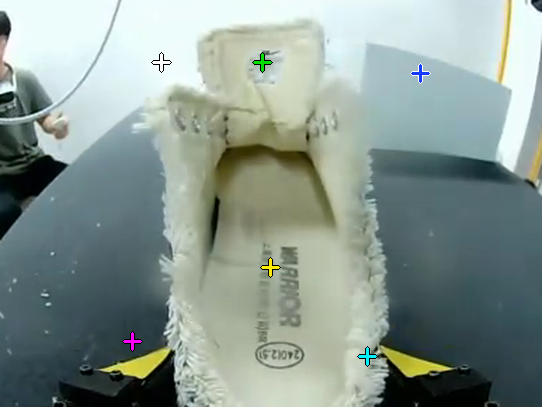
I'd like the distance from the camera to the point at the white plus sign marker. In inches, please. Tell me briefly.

51.6 inches, roughly.

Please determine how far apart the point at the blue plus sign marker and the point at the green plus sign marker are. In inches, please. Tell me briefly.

About 11.1 inches.

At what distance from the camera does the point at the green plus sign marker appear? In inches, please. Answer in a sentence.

Its depth is about 6.1 inches.

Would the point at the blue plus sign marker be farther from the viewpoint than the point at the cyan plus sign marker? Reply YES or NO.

YES.

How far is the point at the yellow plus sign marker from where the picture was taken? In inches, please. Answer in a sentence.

The point at the yellow plus sign marker sits about 5.3 inches away.

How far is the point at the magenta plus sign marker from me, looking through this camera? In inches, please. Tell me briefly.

4.6 inches or so.

